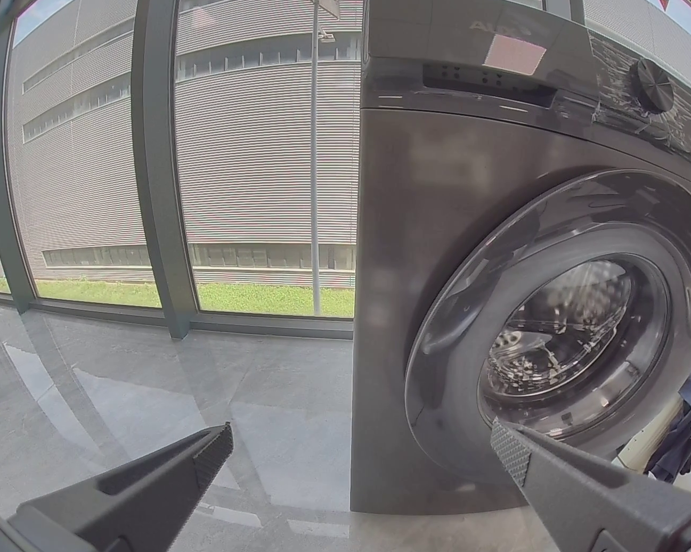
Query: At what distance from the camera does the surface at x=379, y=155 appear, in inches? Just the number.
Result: 8.9
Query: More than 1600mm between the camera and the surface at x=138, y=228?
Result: No.
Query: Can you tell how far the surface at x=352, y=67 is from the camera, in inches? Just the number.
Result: 31.7
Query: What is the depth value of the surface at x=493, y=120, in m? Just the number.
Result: 0.200
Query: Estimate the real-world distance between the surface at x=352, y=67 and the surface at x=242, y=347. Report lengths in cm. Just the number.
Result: 111.4
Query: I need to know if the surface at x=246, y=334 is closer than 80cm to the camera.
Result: No.
